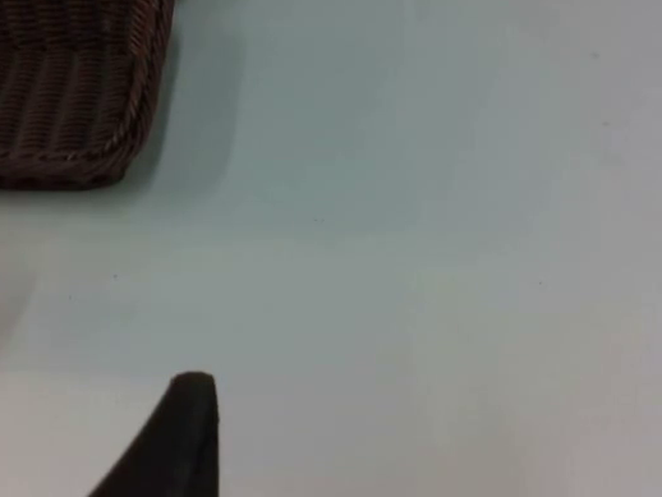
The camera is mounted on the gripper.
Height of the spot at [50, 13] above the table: 0.037 m.
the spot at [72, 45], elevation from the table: 0.016 m.
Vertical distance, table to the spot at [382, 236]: 0.000 m.
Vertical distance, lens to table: 0.383 m.
